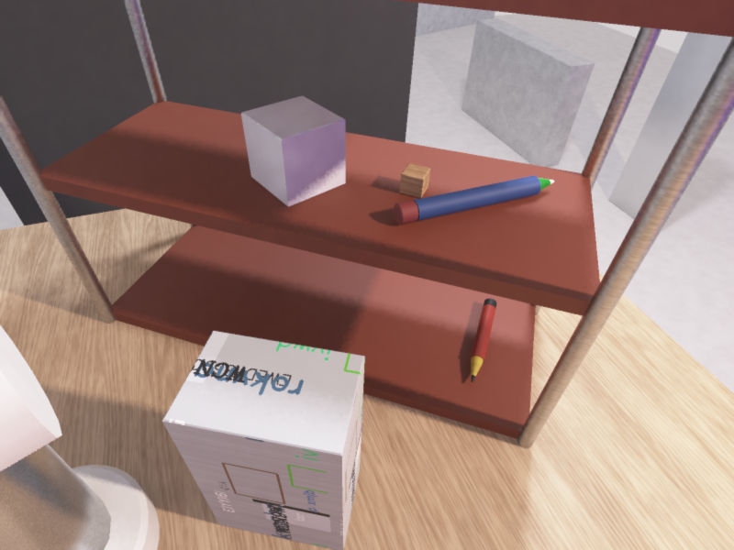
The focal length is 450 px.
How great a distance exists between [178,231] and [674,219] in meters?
2.459

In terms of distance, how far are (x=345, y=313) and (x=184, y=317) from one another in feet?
0.563

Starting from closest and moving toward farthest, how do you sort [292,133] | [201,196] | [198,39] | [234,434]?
[234,434] < [292,133] < [201,196] < [198,39]

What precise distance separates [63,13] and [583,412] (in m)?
0.880

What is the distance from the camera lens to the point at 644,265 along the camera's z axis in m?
1.990

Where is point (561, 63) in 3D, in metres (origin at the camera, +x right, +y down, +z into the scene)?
(0.979, -1.062, 2.247)

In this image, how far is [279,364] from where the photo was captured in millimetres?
265

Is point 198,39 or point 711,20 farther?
point 198,39

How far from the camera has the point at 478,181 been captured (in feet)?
1.257

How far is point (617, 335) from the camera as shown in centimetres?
49.8

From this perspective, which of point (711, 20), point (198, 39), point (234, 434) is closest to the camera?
point (711, 20)

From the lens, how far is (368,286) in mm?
523

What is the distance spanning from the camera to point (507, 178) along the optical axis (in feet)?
1.277

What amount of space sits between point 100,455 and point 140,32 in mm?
394

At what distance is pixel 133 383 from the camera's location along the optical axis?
1.422ft

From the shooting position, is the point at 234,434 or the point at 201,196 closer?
the point at 234,434

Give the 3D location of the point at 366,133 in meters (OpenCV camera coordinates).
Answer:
(-0.001, -0.315, 0.995)

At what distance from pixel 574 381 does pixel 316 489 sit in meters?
0.305

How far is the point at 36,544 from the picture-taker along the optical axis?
244 millimetres

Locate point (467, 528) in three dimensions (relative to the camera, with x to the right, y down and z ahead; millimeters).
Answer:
(78, 198, 349)

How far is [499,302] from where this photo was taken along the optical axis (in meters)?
0.511

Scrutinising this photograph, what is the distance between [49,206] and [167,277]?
0.515ft

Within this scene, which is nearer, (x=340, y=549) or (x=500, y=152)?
(x=340, y=549)
